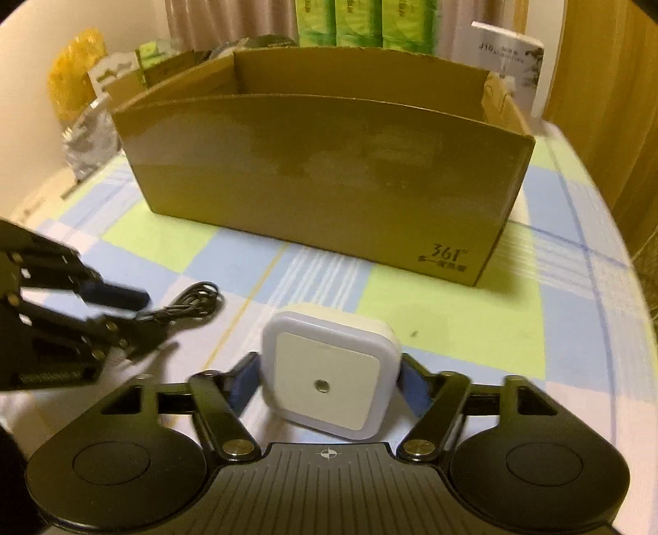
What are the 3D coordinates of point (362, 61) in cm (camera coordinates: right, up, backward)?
(4.0, 25.6, -28.4)

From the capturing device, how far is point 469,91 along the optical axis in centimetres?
26.6

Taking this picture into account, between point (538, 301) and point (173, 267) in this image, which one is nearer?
point (538, 301)

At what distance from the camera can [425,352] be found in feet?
0.62

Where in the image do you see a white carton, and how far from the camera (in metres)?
(512, 53), 0.328 metres

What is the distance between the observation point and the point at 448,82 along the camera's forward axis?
268 millimetres

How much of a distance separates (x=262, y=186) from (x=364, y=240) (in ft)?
0.28

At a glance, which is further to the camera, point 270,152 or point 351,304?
point 351,304

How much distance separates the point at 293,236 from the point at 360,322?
14.1 cm

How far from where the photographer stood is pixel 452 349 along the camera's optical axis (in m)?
0.19

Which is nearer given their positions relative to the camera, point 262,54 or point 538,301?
point 538,301

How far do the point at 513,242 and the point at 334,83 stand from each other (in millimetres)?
271

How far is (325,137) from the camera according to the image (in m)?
0.17

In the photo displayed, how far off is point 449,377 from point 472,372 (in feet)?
0.35

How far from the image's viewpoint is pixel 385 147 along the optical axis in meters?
0.16

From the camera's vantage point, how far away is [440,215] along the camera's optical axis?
7.18 inches

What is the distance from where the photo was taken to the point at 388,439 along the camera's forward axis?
147 mm

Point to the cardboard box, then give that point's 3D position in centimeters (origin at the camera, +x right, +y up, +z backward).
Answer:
(329, 173), at (0.1, 7.1, -18.7)

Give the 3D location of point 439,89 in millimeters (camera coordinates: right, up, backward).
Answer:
(125, 219, -279)
